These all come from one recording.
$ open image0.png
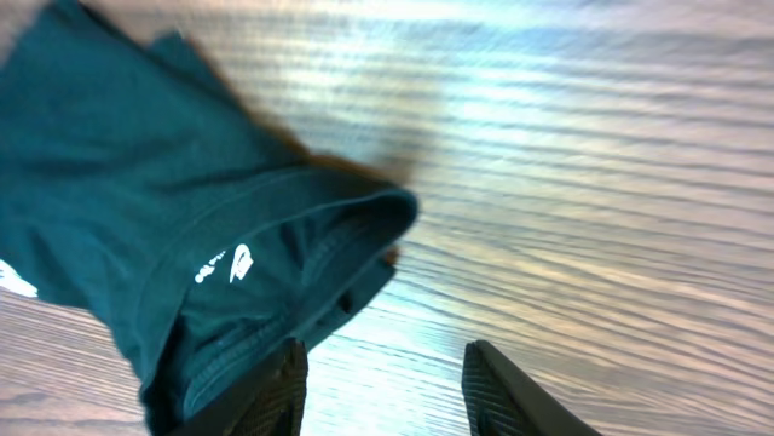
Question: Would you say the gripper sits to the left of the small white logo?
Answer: no

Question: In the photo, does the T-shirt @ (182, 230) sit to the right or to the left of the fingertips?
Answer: left

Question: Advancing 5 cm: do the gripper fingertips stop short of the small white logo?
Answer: yes

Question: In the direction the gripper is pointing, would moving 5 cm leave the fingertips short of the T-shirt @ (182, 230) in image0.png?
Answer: yes

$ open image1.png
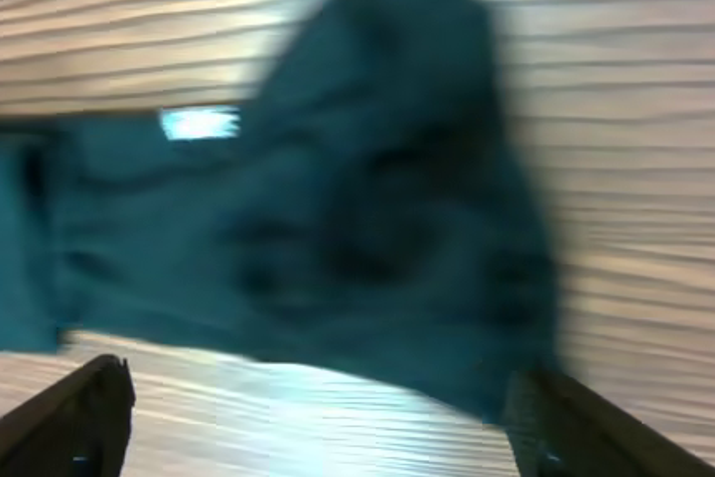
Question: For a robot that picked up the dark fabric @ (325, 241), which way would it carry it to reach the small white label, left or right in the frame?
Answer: left

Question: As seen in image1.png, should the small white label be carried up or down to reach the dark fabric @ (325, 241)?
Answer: down

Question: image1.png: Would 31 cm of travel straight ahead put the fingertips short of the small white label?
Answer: no

